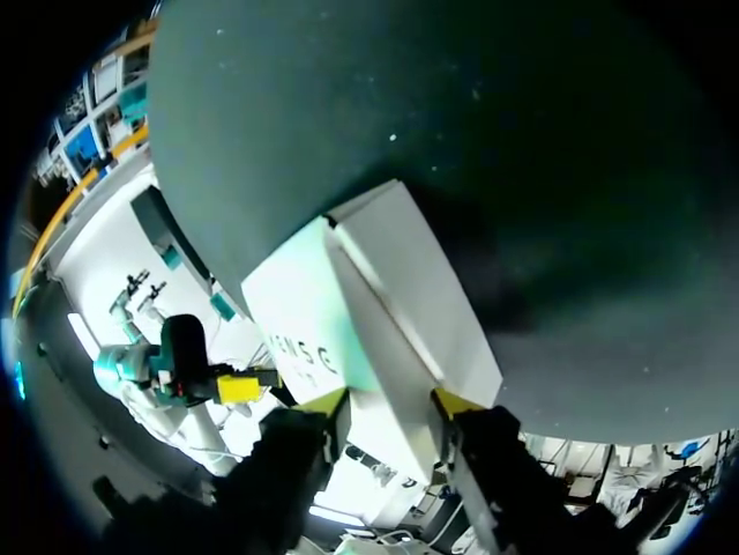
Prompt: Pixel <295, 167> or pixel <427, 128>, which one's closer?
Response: The nearer one is pixel <427, 128>.

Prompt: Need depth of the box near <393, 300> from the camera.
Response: About 8.6 cm from the camera.

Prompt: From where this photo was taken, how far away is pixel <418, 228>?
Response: Estimated at 9.3 cm.

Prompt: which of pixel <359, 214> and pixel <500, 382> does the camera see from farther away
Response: It's pixel <500, 382>.

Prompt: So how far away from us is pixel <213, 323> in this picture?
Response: It's roughly 242.6 cm from the lens.

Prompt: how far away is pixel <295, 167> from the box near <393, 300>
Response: Straight line: 9.4 cm.

